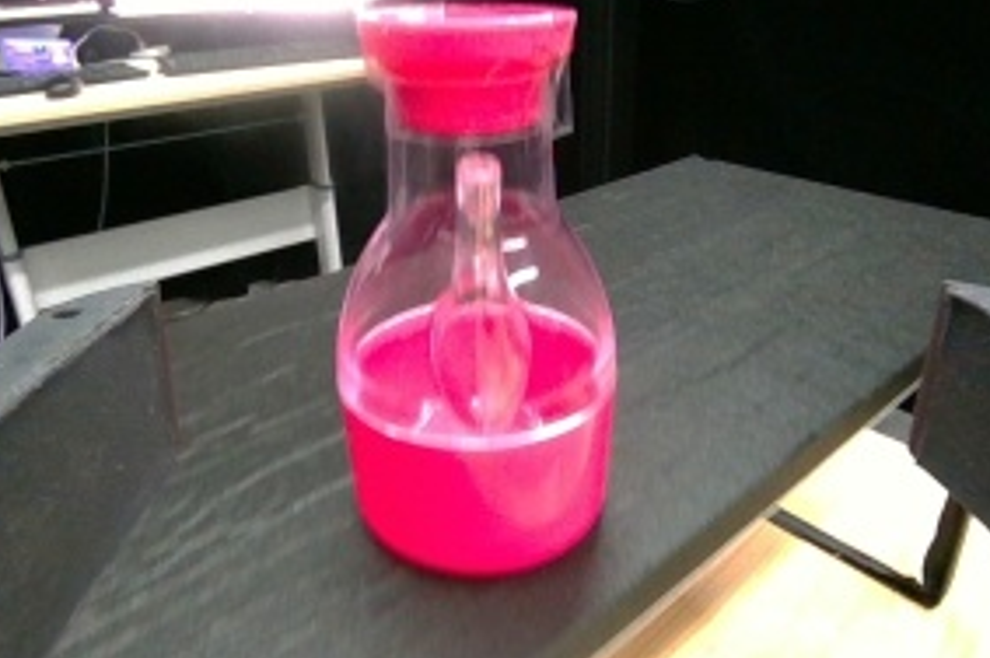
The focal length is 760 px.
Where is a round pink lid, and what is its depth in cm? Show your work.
Position in the image: (467, 57)
Edge pixels: (372, 70), (550, 70)
Apparent span = 550 − 372 = 178 px
Real span ≈ 3.3 cm
Depth = focal length × real span / apparent span = 760 × 3.3 / 178 = 14.1 cm
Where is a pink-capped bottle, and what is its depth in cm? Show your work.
Position in the image: (477, 327)
Edge pixels: (351, 290), (599, 290)
Apparent span = 599 − 351 = 248 px
Real span ≈ 5.4 cm
Depth = focal length × real span / apparent span = 760 × 5.4 / 248 = 16.5 cm
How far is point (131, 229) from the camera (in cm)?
177.9
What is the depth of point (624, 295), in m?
0.306
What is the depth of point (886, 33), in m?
1.129
